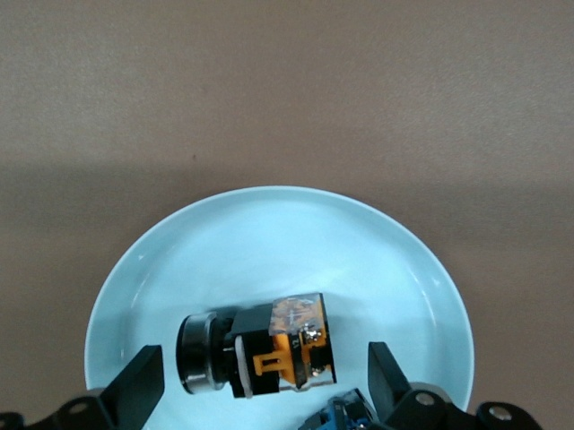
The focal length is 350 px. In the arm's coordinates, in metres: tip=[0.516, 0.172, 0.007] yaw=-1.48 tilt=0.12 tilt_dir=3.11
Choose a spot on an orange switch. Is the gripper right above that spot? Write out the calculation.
Orange switch: pixel (271, 356)
Where the gripper would land: (268, 350)
Offset right in the picture ≈ 0.003 m
Offset up in the picture ≈ 0.009 m
Picture right, in the arm's axes = (cos(yaw), sin(yaw)) = (cos(-1.48), sin(-1.48)) = (0.091, -0.996)
Picture up, in the arm's axes = (-sin(yaw), cos(yaw)) = (0.996, 0.091)
Move = offset right × picture right + offset up × picture up = 0.003 × (0.091, -0.996) + 0.009 × (0.996, 0.091) = (0.009, -0.002) m
New position = tip + move = (0.516, 0.172) + (0.009, -0.002) = (0.525, 0.170) m
Distance to move = √(0.009² + (-0.002)²) = 0.009 m
Lined up (within 0.02 m)? 0.009 < 0.02, so yes
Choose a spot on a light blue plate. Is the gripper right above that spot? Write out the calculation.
Light blue plate: pixel (269, 232)
Where the gripper would land: (268, 350)
Offset right in the picture ≈ 0.001 m
Offset up in the picture ≈ 0.053 m
Picture right, in the arm's axes = (cos(yaw), sin(yaw)) = (cos(-1.48), sin(-1.48)) = (0.091, -0.996)
Picture up, in the arm's axes = (-sin(yaw), cos(yaw)) = (0.996, 0.091)
Move = offset right × picture right + offset up × picture up = 0.001 × (0.091, -0.996) + 0.053 × (0.996, 0.091) = (0.053, 0.004) m
New position = tip + move = (0.516, 0.172) + (0.053, 0.004) = (0.569, 0.176) m
Distance to move = √(0.053² + 0.004²) = 0.053 m
Lined up (within 0.02 m)? 0.053 ≥ 0.02, so no
